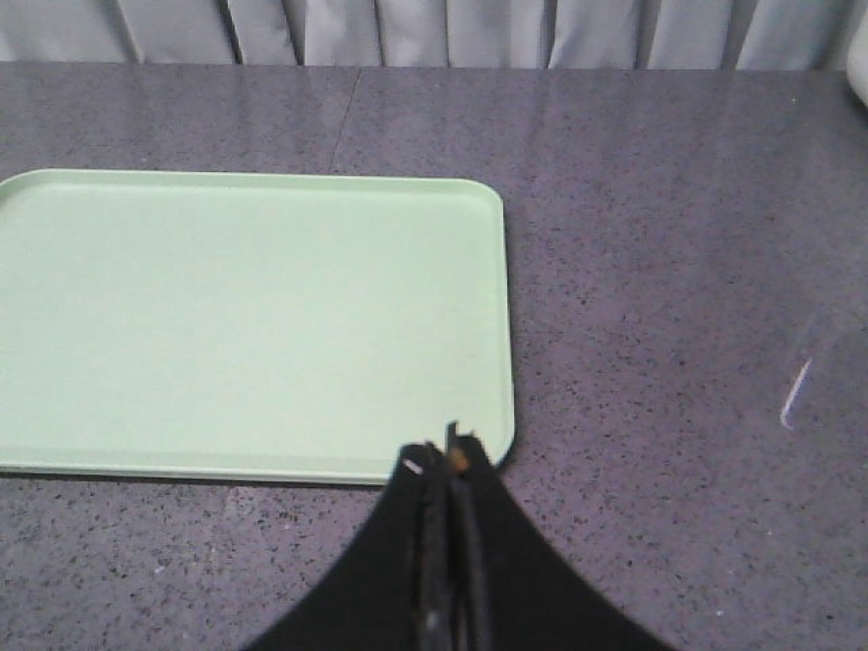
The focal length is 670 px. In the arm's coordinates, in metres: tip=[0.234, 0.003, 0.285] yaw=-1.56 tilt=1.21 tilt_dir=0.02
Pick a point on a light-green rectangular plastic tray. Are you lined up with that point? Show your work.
Light-green rectangular plastic tray: at (233, 326)
Spot straight below the gripper: below the picture
Error right in the picture ≈ -0.128 m
Error up in the picture ≈ 0.228 m
Picture right, in the arm's axes = (cos(yaw), sin(yaw)) = (cos(-1.56), sin(-1.56)) = (0.011, -1.000)
Picture up, in the arm's axes = (-sin(yaw), cos(yaw)) = (1.000, 0.011)
Move = error right × picture right + error up × picture up = -0.128 × (0.011, -1.000) + 0.228 × (1.000, 0.011) = (0.227, 0.131) m
New position = tip + move = (0.234, 0.003) + (0.227, 0.131) = (0.461, 0.134) m
Distance to move = √(0.227² + 0.131²) = 0.262 m
Lined up (within 0.02 m)? 0.262 ≥ 0.02, so no
